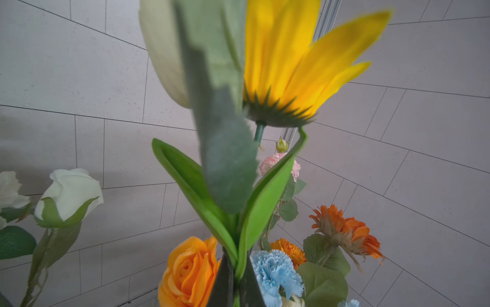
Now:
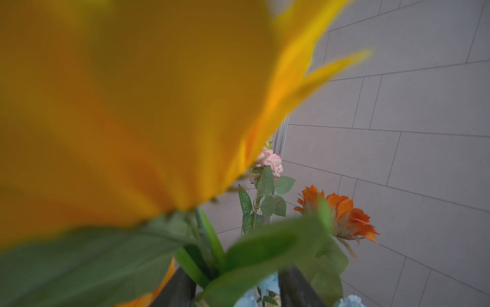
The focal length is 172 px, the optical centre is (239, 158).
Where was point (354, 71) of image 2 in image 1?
[378, 79]
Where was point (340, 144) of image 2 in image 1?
[348, 149]
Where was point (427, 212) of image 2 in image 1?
[413, 225]
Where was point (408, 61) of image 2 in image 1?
[435, 81]
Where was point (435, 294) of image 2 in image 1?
[402, 288]
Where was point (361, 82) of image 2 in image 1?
[382, 92]
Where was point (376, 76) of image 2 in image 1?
[399, 89]
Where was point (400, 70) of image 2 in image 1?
[425, 89]
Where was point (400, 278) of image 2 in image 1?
[377, 272]
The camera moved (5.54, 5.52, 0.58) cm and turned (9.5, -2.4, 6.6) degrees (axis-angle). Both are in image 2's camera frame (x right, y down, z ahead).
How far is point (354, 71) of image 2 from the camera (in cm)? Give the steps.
Same point in image 1: (378, 79)
Lens distortion: small, but non-square pixels can throw off triangulation
Estimated depth ~ 45.0 cm
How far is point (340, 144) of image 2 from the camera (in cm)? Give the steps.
Same point in image 1: (348, 149)
Lens distortion: small
Corrected for the turn = (348, 149) rotated by (-9.5, 2.4, -6.6) degrees = (358, 164)
Disparity in y = 164 - 144 = 20 px
Pixels from centre = 164 - 158 = 6 px
Depth = (focal length * move down - pixels from centre * move ahead) / disparity = (172 * 5.52 - 6 * 0.58) / 20 = (949.44 - 3.48) / 20 = 945.96 / 20 = 47.3 cm
